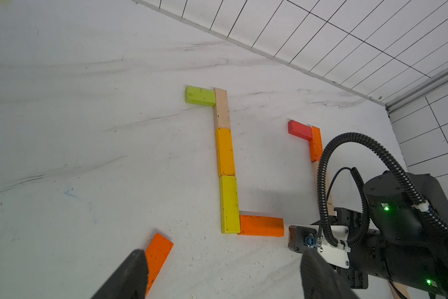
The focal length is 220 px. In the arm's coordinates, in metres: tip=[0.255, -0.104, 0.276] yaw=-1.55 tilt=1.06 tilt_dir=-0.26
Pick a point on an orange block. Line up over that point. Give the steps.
Orange block: pixel (159, 248)
Where the gripper would land: (131, 267)
Error right in the image ≈ 0.030 m
Error up in the image ≈ 0.021 m
Image right, in the arm's axes = (cos(yaw), sin(yaw)) = (cos(-1.55), sin(-1.55)) = (0.021, -1.000)
Image up, in the arm's axes = (-sin(yaw), cos(yaw)) = (1.000, 0.021)
Move = error right · image right + error up · image up = 0.030 · (0.021, -1.000) + 0.021 · (1.000, 0.021) = (0.022, -0.030) m
Target = tip + move = (0.255, -0.104) + (0.022, -0.030) = (0.277, -0.134) m
Distance to move = √(0.022² + (-0.030)²) = 0.037 m
Already lined up (within 0.02 m)? 0.037 ≥ 0.02, so no
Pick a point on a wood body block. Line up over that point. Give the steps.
Wood body block: pixel (230, 221)
Where the gripper would land: (131, 267)
Error right in the image ≈ 0.141 m
Error up in the image ≈ 0.061 m
Image right, in the arm's axes = (cos(yaw), sin(yaw)) = (cos(-1.55), sin(-1.55)) = (0.021, -1.000)
Image up, in the arm's axes = (-sin(yaw), cos(yaw)) = (1.000, 0.021)
Move = error right · image right + error up · image up = 0.141 · (0.021, -1.000) + 0.061 · (1.000, 0.021) = (0.064, -0.140) m
Target = tip + move = (0.255, -0.104) + (0.064, -0.140) = (0.319, -0.244) m
Distance to move = √(0.064² + (-0.140)²) = 0.154 m
Already lined up (within 0.02 m)? 0.154 ≥ 0.02, so no
